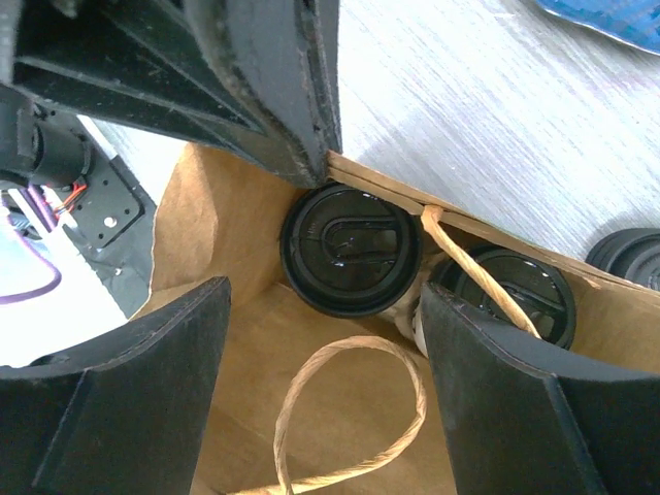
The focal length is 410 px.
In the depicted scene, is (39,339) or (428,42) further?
(39,339)

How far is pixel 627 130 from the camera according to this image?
13.84 inches

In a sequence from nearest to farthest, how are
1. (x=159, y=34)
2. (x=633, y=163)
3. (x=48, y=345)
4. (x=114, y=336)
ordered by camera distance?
(x=159, y=34) → (x=114, y=336) → (x=633, y=163) → (x=48, y=345)

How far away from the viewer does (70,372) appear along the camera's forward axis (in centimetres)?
6.4

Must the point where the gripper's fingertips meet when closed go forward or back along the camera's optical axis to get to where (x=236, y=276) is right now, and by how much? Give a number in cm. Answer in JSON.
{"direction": "forward", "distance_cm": 6.7}

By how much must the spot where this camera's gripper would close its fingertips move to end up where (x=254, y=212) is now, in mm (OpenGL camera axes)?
(-35, 35, -48)

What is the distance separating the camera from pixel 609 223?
1.162 feet

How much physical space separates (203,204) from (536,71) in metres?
0.350

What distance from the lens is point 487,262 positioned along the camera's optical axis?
9.59 inches

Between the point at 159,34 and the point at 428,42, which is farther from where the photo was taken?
the point at 428,42

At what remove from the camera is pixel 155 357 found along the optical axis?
0.293 feet

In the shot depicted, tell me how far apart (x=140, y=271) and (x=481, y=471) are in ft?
1.334

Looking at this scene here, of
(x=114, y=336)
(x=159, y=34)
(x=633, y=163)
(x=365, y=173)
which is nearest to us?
(x=159, y=34)

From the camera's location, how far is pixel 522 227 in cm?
36.6

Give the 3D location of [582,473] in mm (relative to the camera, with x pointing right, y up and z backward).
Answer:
(38, -34, -60)

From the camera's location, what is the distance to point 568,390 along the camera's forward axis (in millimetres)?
59

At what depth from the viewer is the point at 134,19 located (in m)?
0.070

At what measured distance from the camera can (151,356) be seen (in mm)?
88

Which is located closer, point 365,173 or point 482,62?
point 365,173

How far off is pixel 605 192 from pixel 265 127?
37.4 centimetres

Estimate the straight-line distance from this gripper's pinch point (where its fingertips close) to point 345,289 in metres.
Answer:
0.094

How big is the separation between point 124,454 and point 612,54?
451 millimetres

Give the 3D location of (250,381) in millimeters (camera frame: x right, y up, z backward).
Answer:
(-41, -67, -202)

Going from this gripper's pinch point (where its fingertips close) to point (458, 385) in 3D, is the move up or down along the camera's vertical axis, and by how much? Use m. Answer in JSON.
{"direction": "down", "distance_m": 0.020}

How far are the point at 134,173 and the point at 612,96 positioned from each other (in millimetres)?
468

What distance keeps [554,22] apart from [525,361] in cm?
39.8

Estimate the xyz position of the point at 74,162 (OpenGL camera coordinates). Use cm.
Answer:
(-25.8, 8.5, -40.1)
